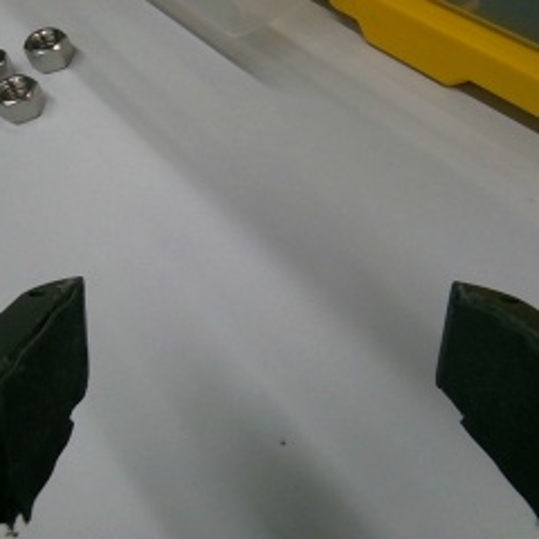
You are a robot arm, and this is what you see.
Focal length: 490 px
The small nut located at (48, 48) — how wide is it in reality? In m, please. Approximately 0.024 metres.
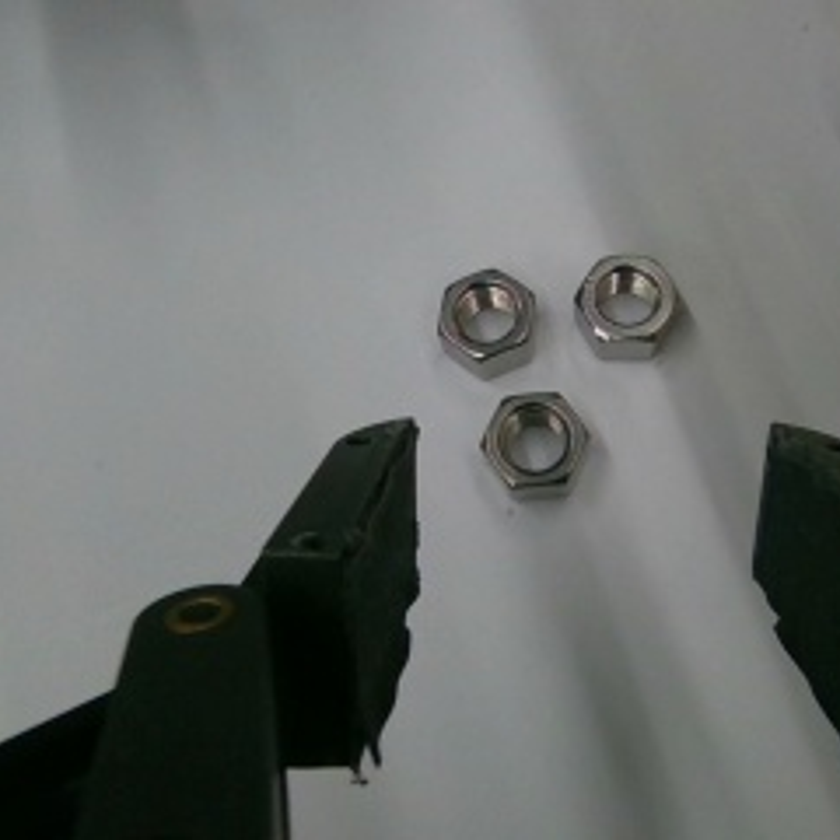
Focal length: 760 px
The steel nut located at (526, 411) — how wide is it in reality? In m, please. Approximately 0.021 metres.
